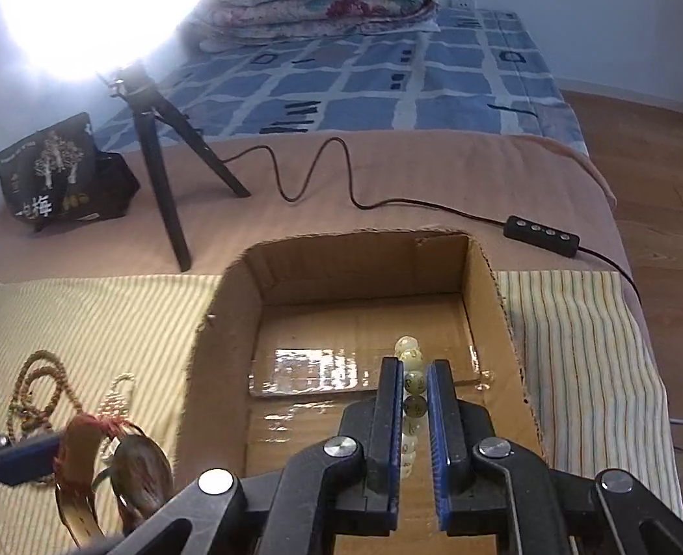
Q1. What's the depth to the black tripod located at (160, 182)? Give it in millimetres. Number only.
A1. 344

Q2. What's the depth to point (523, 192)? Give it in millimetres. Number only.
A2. 371

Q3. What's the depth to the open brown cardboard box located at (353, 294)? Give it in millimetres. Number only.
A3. 296

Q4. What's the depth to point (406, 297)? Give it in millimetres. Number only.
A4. 292

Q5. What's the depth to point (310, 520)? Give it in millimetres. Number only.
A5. 59

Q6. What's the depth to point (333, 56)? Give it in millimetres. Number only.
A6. 795

